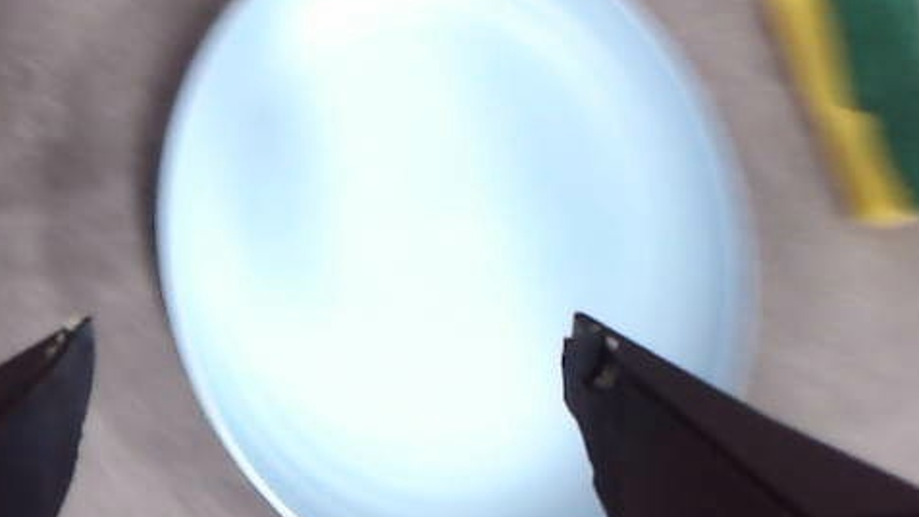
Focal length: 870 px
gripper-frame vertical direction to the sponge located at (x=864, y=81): down
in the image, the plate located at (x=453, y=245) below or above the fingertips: above
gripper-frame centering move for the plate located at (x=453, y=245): 1.6 in to the right, then 2.1 in down
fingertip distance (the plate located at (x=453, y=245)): 6.3 in
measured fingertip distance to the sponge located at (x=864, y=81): 12.7 in
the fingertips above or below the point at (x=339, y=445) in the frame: above
